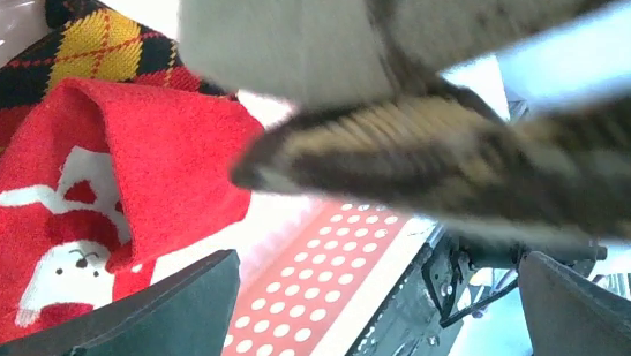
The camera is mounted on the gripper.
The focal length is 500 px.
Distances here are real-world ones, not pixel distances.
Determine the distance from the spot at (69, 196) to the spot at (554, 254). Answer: Just about 41.4 centimeters.
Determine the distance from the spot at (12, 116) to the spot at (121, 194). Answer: Just about 6.5 centimeters.
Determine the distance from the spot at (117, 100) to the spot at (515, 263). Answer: Just about 43.2 centimeters.
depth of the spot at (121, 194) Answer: Approximately 20.2 centimeters.
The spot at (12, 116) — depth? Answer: Looks like 22.7 centimeters.
